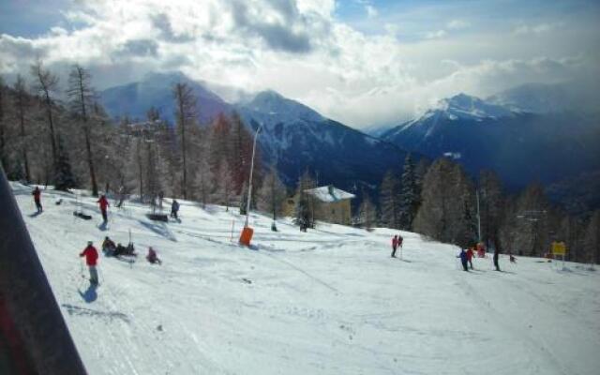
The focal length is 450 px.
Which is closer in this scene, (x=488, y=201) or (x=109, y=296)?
(x=109, y=296)

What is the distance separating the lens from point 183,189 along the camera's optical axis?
196 ft

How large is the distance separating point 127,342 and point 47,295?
400 inches

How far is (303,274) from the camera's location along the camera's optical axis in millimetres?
25094

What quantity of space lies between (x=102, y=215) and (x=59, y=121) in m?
23.3

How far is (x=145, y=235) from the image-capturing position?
26391mm

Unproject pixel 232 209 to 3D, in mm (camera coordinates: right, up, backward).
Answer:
(-8101, -2626, -53312)

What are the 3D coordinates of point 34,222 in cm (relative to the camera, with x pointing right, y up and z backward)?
(-1380, -182, -2322)

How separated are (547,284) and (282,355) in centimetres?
2307

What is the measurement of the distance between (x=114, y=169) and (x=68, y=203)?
84.6 feet

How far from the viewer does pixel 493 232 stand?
7200cm

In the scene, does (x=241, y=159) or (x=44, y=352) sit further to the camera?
(x=241, y=159)

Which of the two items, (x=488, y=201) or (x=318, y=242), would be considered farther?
(x=488, y=201)

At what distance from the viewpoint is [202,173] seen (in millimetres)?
56594

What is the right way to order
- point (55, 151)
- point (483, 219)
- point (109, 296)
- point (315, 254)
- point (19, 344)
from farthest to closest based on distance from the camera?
point (483, 219)
point (55, 151)
point (315, 254)
point (109, 296)
point (19, 344)

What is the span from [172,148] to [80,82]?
31.5 m

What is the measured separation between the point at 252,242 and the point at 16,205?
103 feet

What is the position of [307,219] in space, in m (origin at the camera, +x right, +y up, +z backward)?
(0.95, -4.36, -60.31)

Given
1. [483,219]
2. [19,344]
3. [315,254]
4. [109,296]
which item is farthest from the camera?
[483,219]

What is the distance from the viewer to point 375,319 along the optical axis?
18812 mm

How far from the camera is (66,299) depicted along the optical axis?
12086mm

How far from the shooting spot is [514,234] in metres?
78.1

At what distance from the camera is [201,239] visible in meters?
29.3
